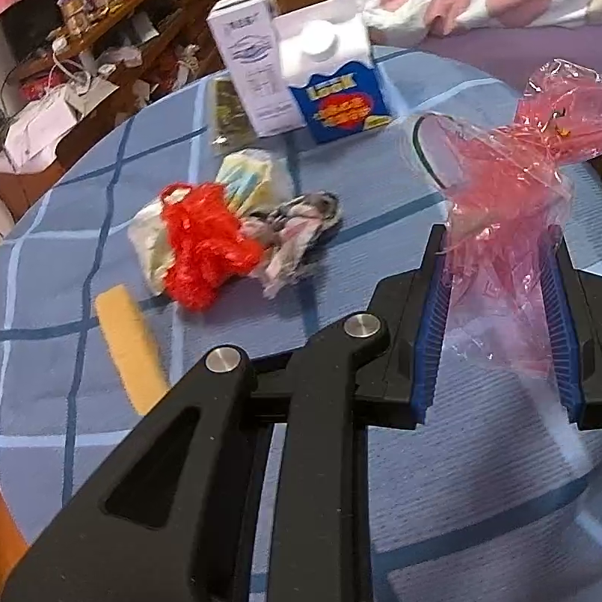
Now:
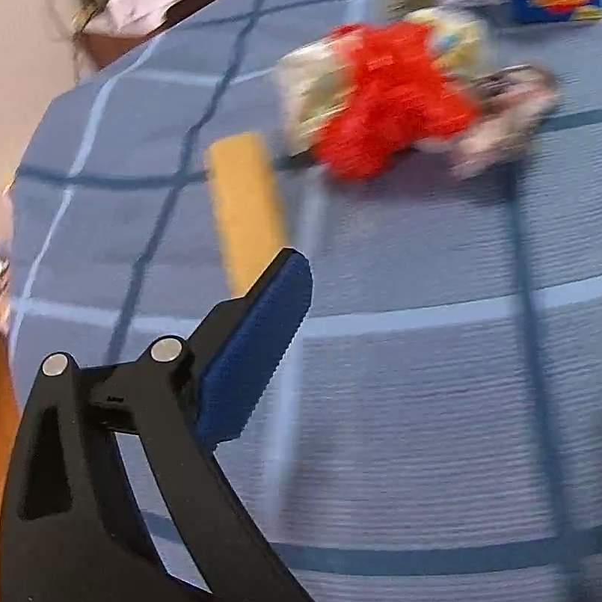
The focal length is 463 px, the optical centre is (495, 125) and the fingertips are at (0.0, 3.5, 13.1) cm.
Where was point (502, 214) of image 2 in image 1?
[303, 322]
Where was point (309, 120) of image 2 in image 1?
[159, 267]
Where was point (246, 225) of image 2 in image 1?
[132, 357]
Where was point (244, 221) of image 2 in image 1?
[130, 354]
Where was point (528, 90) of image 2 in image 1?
[301, 221]
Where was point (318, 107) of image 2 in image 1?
[164, 255]
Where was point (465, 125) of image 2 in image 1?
[257, 260]
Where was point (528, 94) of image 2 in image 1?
[302, 225]
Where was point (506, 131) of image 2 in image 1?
[287, 260]
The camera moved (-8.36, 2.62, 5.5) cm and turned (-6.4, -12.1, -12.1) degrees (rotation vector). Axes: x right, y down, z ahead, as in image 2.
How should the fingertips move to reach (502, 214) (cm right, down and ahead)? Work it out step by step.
Match in image 1: (303, 322)
Lens distortion: too large to triangulate
Estimated depth ~ 22.0 cm
Right of the camera = (x - centre x) * depth / focal length = (502 - 495) * 22.0 / 463 = 0.3 cm
Down from the camera = (y - centre y) * depth / focal length = (214 - 125) * 22.0 / 463 = 4.2 cm
Offset = (right, down, depth) - fingertips = (0.3, 4.2, 22.0) - (0.0, 3.5, 13.1) = (0.3, 0.7, 8.9) cm
Between the fingers? no
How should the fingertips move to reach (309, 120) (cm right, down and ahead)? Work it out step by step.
Match in image 1: (159, 267)
Lens distortion: too large to triangulate
Estimated depth ~ 24.2 cm
Right of the camera ~ -10.3 cm
Down from the camera ~ -0.3 cm
Offset = (right, down, depth) - fingertips = (-10.3, -0.3, 24.2) - (0.0, 3.5, 13.1) = (-10.3, -3.8, 11.1) cm
Between the fingers? no
